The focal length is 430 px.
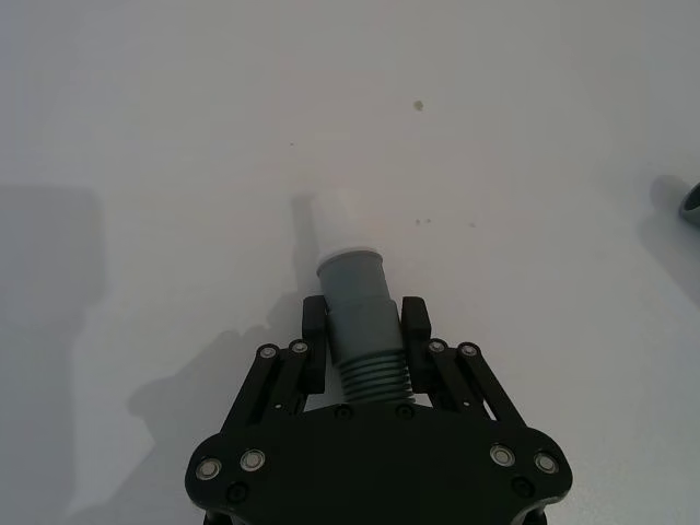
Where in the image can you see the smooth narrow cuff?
(353, 286)

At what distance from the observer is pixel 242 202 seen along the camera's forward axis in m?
0.190

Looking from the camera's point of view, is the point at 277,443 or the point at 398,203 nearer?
the point at 277,443

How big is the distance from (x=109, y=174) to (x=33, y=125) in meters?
0.039

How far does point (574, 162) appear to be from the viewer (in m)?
0.246

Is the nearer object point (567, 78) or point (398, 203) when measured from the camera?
point (398, 203)

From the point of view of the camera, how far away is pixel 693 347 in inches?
8.63

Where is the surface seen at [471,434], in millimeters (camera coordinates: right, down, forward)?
(31, 44, 110)

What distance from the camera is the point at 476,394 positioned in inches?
5.61

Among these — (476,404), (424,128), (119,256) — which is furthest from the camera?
(424,128)

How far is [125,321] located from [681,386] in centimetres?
25.6

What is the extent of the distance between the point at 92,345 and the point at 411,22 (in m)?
0.238

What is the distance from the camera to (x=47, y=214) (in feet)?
0.553

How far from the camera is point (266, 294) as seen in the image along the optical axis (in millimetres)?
178

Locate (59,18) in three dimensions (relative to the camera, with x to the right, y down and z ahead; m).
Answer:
(-0.137, -0.116, 0.201)

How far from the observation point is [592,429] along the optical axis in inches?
7.50

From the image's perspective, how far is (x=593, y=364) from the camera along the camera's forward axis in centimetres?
20.3

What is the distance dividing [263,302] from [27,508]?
0.331 feet
